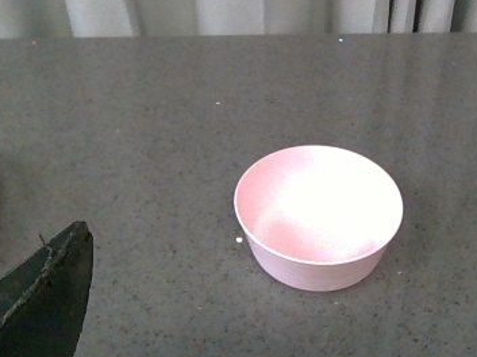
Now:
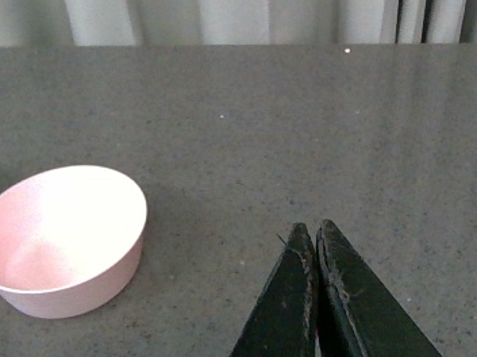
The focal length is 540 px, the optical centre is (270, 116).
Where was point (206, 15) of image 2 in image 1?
[202, 7]
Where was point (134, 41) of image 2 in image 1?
[131, 32]
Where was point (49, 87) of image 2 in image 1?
[48, 77]
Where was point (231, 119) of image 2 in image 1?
[227, 106]
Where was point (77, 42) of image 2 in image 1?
[76, 34]
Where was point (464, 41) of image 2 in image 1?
[454, 30]
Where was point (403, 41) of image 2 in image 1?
[395, 30]
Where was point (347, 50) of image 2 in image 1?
[341, 40]
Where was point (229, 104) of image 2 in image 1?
[225, 92]
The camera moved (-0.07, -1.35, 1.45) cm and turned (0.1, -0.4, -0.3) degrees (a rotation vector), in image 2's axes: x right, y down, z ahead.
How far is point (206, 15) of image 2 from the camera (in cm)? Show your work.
Match in image 1: (202, 7)
Lens distortion: small
With the camera's turn undone = (202, 7) rotated by (-0.1, 0.4, 0.3) degrees = (206, 8)
Shift in y = 8 - 15 = -7 px, too small to triangulate
Depth ≈ 69.4 cm
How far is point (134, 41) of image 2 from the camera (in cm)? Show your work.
Match in image 1: (131, 32)
Lens distortion: small
With the camera's turn undone = (131, 32) rotated by (-0.1, 0.4, 0.3) degrees = (135, 32)
Shift in y = 32 - 41 = -9 px, too small to triangulate
Depth ≈ 72.3 cm
